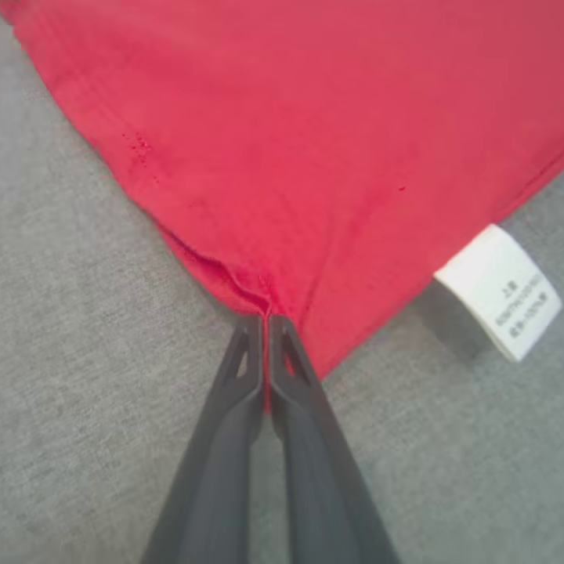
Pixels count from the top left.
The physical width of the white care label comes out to 30 mm.
